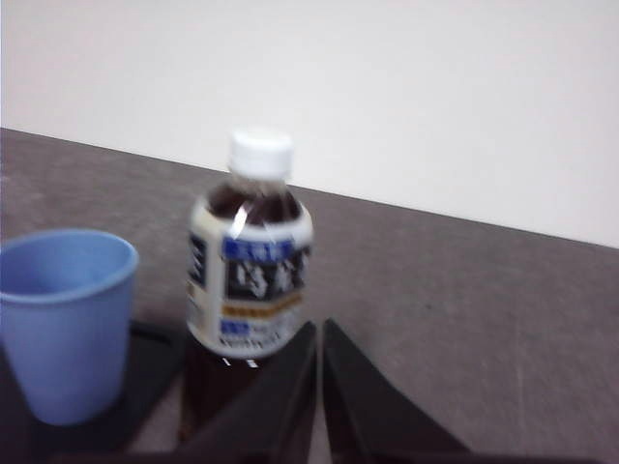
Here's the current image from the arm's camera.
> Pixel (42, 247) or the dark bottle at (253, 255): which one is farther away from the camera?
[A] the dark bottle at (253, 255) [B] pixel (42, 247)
[B]
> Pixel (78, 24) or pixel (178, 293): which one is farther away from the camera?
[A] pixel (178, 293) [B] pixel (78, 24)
[B]
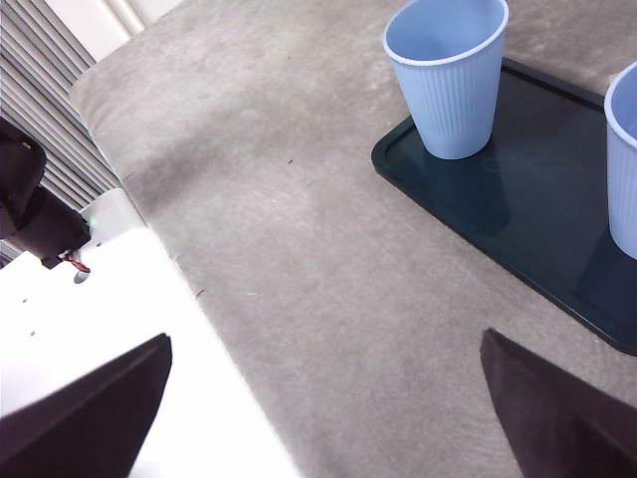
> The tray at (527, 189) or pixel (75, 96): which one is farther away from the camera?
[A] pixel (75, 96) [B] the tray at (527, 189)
[A]
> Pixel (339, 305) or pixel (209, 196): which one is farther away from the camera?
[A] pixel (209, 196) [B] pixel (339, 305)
[A]
